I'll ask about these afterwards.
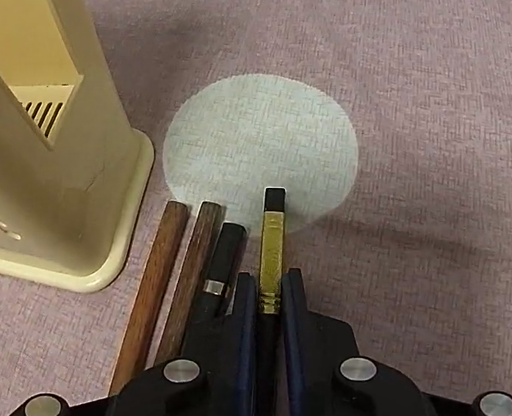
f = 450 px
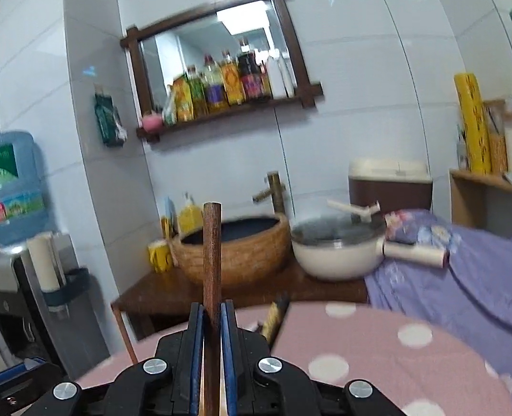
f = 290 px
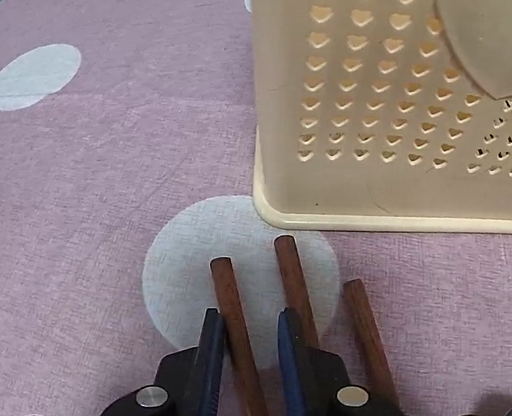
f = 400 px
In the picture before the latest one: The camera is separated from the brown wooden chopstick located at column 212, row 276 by 12.4 cm.
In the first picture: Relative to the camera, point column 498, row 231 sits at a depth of 13.3 cm.
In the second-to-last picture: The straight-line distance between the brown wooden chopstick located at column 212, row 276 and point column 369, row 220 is 75.0 cm.
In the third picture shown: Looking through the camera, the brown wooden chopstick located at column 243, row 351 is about 12.2 cm away.
